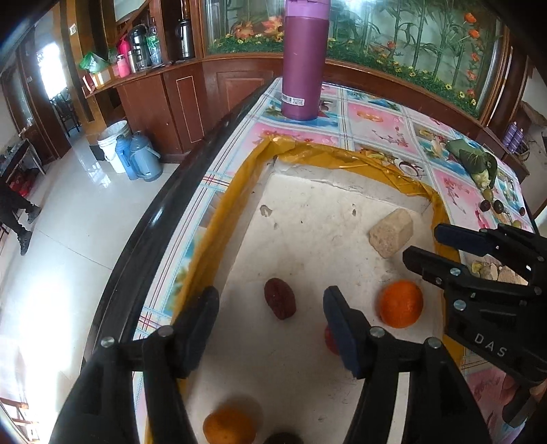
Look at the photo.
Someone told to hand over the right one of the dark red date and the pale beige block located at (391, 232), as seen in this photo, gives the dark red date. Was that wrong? yes
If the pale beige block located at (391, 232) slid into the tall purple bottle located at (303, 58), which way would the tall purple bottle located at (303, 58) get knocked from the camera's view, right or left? left
